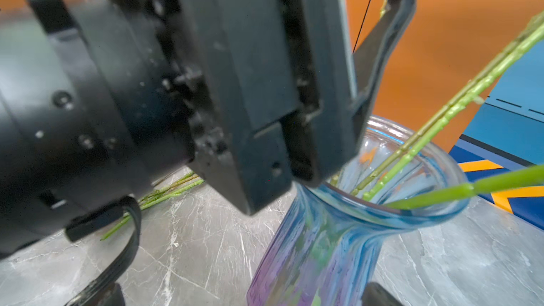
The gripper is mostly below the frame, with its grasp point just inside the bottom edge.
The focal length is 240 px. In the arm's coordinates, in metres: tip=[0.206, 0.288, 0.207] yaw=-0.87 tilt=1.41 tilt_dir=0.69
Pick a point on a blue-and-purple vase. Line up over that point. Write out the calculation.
Blue-and-purple vase: at (316, 265)
Going straight down, the gripper lands at: (240, 294)
Offset right in the picture ≈ 0.056 m
Offset up in the picture ≈ 0.043 m
Picture right, in the arm's axes = (cos(yaw), sin(yaw)) = (cos(-0.87), sin(-0.87)) = (0.645, -0.764)
Picture up, in the arm's axes = (-sin(yaw), cos(yaw)) = (0.764, 0.645)
Move = offset right × picture right + offset up × picture up = 0.056 × (0.645, -0.764) + 0.043 × (0.764, 0.645) = (0.069, -0.015) m
Target = tip + move = (0.206, 0.288) + (0.069, -0.015) = (0.275, 0.273) m
Distance to move = √(0.069² + (-0.015)²) = 0.071 m
Lined up already (within 0.02 m)? 0.071 ≥ 0.02, so no
